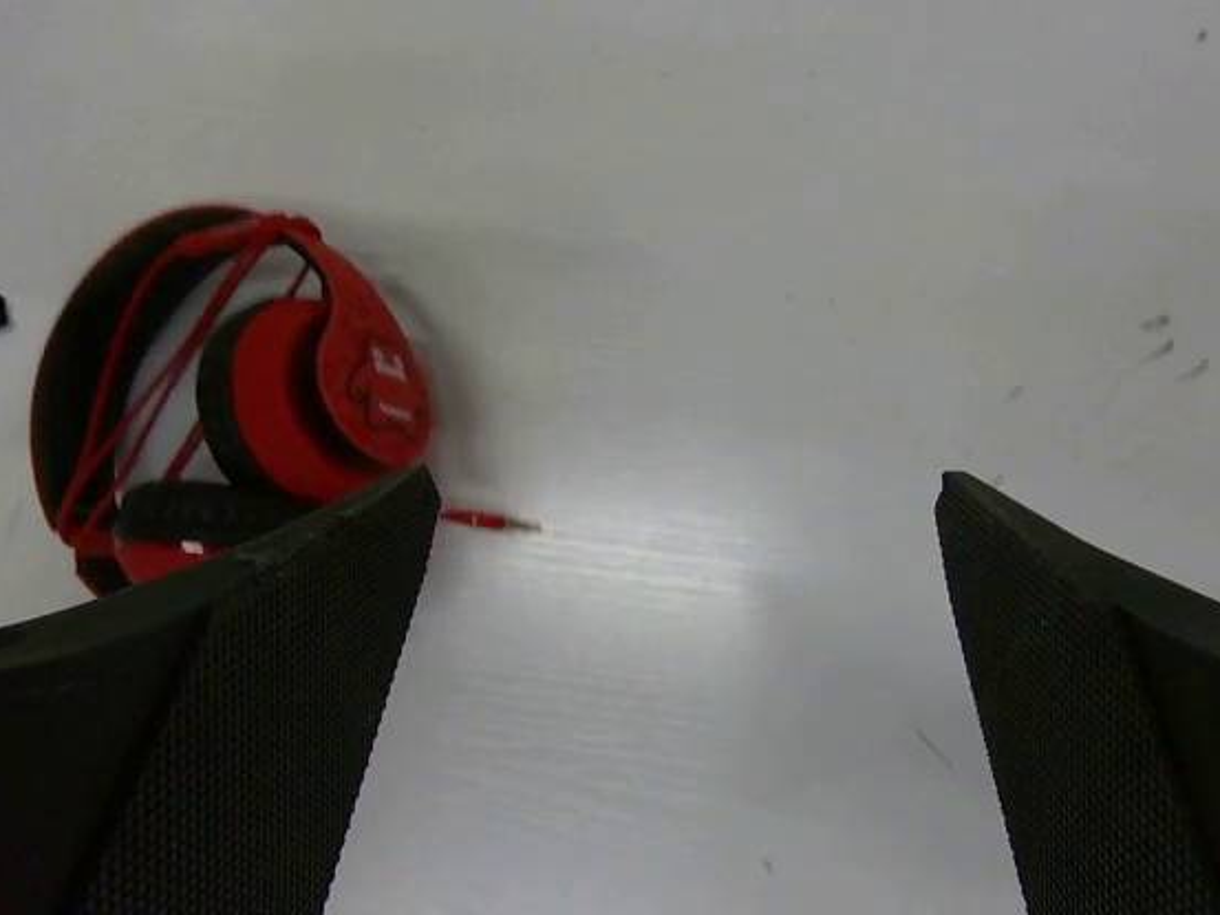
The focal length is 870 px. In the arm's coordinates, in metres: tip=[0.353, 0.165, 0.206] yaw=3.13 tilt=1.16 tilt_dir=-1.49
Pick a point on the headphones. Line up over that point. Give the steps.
Headphones: at (312, 386)
Going straight down, the gripper lands at: (811, 567)
Error right in the image ≈ -0.169 m
Error up in the image ≈ 0.059 m
Image right, in the arm's axes = (cos(yaw), sin(yaw)) = (cos(3.13), sin(3.13)) = (-1.000, 0.012)
Image up, in the arm's axes = (-sin(yaw), cos(yaw)) = (-0.012, -1.000)
Move = error right × image right + error up × image up = -0.169 × (-1.000, 0.012) + 0.059 × (-0.012, -1.000) = (0.168, -0.061) m
Target = tip + move = (0.353, 0.165) + (0.168, -0.061) = (0.521, 0.104) m
Length of the move = √(0.168² + (-0.061)²) = 0.179 m
Lined up before moving (within 0.02 m)? 0.179 ≥ 0.02, so no
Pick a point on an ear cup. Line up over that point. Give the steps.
Ear cup: at (272, 439)
Going straight down, the gripper lands at: (811, 567)
Error right in the image ≈ -0.175 m
Error up in the image ≈ 0.039 m
Image right, in the arm's axes = (cos(yaw), sin(yaw)) = (cos(3.13), sin(3.13)) = (-1.000, 0.012)
Image up, in the arm's axes = (-sin(yaw), cos(yaw)) = (-0.012, -1.000)
Move = error right × image right + error up × image up = -0.175 × (-1.000, 0.012) + 0.039 × (-0.012, -1.000) = (0.175, -0.041) m
Target = tip + move = (0.353, 0.165) + (0.175, -0.041) = (0.528, 0.124) m
Length of the move = √(0.175² + (-0.041)²) = 0.180 m
Lined up before moving (within 0.02 m)? 0.180 ≥ 0.02, so no
